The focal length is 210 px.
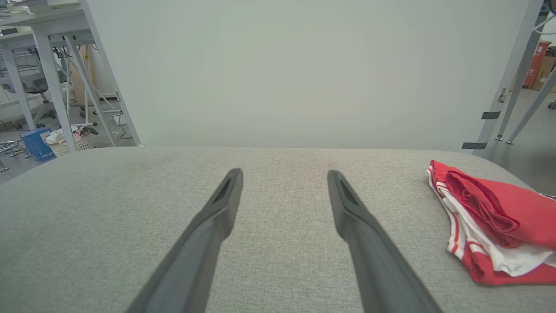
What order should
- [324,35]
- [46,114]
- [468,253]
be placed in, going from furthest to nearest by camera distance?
[46,114], [324,35], [468,253]

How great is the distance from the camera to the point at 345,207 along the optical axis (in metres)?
0.083

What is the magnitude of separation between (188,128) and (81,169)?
14.76 inches

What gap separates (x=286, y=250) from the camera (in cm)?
24.4

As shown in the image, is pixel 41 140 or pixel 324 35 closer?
pixel 324 35

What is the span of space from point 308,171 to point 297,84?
1.104 feet

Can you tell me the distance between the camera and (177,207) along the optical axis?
317mm

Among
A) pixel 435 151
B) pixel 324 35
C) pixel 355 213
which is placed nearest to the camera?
pixel 355 213

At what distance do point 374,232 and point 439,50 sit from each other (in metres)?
0.649

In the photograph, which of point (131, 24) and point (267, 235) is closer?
point (267, 235)

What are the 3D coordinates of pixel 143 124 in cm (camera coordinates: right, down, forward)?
(-51.9, -11.9, 83.1)

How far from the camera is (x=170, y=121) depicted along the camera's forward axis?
79.3 cm

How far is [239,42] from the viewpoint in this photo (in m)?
0.602

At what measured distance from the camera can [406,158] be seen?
0.425 meters

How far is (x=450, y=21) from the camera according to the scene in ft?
1.587

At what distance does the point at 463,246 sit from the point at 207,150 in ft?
1.550

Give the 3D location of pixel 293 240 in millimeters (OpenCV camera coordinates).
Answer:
(21, 102, 254)

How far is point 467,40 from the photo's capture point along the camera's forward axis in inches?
19.47

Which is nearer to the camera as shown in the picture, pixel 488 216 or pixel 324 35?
pixel 488 216

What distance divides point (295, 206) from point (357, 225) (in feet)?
0.760

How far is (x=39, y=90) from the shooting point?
79.32 inches

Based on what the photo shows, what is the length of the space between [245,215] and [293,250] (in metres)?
0.085

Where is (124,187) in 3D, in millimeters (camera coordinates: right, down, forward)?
(-269, 56, 374)
